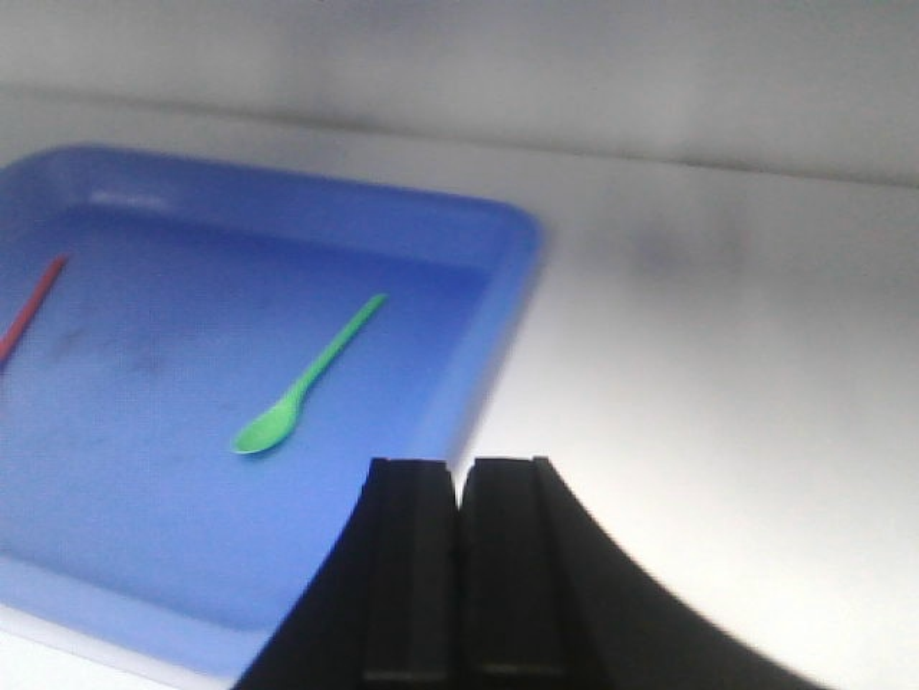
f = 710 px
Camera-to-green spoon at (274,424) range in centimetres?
29.4cm

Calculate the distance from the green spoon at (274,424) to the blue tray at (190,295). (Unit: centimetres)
11.6cm

